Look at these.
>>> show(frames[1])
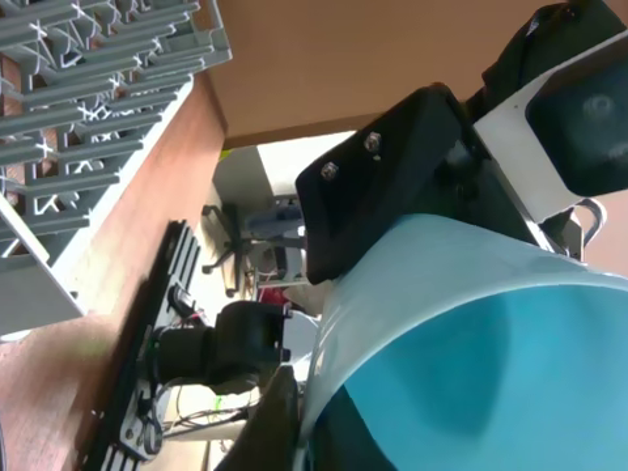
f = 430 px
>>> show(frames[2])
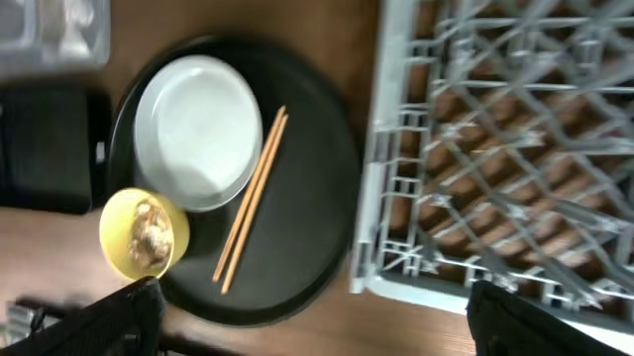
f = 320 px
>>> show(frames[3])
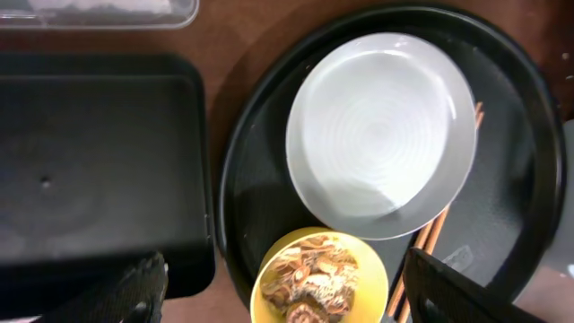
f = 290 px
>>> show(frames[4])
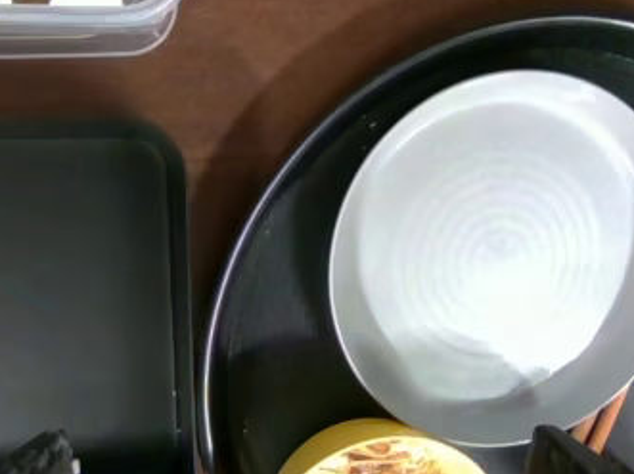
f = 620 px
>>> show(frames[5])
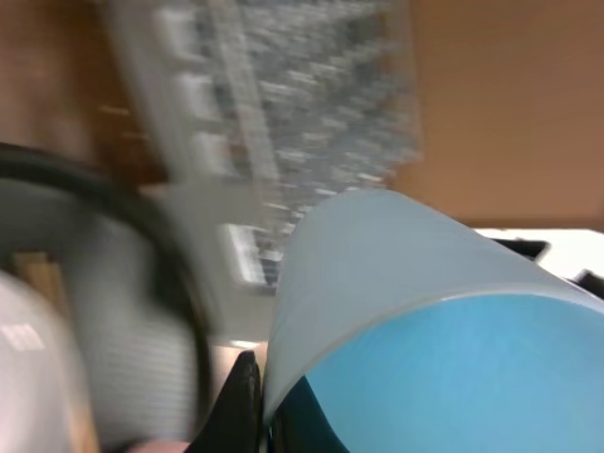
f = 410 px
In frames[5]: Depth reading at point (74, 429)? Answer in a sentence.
Point (74, 429) sits 0.231 meters from the camera.
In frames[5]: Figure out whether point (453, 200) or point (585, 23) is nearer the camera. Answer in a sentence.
Between point (453, 200) and point (585, 23), the nearer to the camera turns out to be point (585, 23).
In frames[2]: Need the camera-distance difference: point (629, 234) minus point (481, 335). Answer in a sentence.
Point (629, 234) is farther from the camera than point (481, 335) by 0.182 meters.
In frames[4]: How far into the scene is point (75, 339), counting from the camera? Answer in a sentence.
Point (75, 339) lies at roughly 0.285 meters from the camera.
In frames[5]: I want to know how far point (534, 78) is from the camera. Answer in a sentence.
Point (534, 78) is at a depth of 0.694 meters.
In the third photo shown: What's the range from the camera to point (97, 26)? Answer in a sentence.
Along the camera's viewing axis, point (97, 26) is 0.224 meters out.
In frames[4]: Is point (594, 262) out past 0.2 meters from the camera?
yes
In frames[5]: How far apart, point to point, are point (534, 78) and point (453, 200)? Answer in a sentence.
The distance of point (534, 78) from point (453, 200) is about 0.261 meters.
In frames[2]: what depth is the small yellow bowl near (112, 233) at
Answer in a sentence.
The depth of the small yellow bowl near (112, 233) is 0.433 meters.
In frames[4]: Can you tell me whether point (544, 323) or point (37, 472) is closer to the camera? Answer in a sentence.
Between point (544, 323) and point (37, 472), the one closer to the camera is point (37, 472).
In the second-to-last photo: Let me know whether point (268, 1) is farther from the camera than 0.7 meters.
no
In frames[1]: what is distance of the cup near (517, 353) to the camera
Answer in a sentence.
The camera sees the cup near (517, 353) at a depth of 0.127 meters.
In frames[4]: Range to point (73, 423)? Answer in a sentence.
Looking through the camera, point (73, 423) is about 0.291 meters away.
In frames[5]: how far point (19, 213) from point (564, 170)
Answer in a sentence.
As the crow flies, point (19, 213) to point (564, 170) is 0.833 meters.
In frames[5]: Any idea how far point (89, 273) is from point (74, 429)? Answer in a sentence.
The vector from point (89, 273) to point (74, 429) has a length of 0.094 meters.
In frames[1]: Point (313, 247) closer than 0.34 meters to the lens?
yes
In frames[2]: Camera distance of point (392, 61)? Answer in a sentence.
From the lens, point (392, 61) is about 0.244 meters away.
